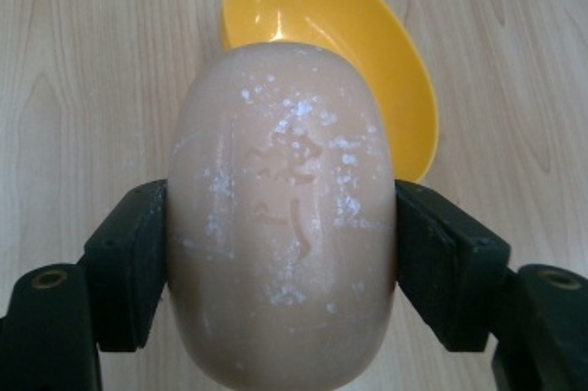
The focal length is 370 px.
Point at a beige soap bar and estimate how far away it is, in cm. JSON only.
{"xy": [282, 202], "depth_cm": 7.2}
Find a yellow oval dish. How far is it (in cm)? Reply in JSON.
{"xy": [338, 17], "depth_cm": 18.4}
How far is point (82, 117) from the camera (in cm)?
19.9
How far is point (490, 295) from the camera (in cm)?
6.7
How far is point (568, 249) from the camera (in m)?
0.201
